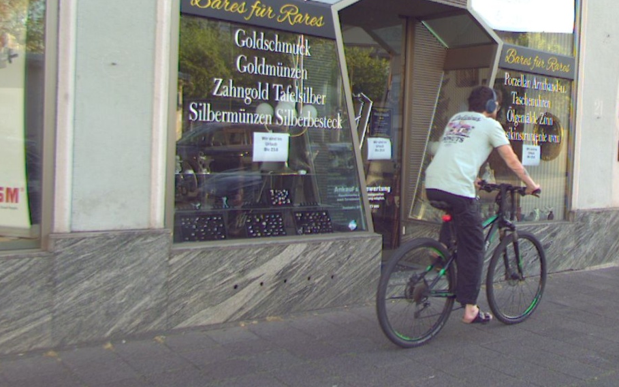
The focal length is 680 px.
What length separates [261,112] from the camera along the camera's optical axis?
591 centimetres

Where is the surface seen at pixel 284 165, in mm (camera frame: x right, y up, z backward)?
(-203, 250, -6285)

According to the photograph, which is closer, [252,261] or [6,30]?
[6,30]

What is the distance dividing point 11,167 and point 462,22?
680 centimetres

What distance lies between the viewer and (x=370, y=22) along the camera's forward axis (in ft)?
38.7

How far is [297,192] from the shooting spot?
6800mm

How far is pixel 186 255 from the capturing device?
480cm

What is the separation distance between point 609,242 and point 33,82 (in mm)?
6233

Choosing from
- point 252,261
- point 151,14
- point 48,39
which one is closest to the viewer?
point 48,39

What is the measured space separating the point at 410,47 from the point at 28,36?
12.2 feet

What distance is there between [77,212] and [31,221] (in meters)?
0.32

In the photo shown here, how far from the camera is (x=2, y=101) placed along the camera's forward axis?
440cm

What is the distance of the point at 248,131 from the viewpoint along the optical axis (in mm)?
6433

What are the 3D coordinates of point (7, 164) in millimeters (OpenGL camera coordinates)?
(-2113, 209, -5208)

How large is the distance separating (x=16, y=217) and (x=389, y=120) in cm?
365

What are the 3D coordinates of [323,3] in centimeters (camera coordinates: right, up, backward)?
(13, 143, -529)

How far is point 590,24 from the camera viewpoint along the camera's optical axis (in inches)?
284

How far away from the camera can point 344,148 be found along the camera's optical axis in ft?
23.0

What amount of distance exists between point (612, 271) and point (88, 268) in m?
5.43

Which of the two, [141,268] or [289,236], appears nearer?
[141,268]

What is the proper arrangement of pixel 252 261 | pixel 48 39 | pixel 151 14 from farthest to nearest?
pixel 252 261 > pixel 151 14 > pixel 48 39

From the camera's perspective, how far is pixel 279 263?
5.20 metres
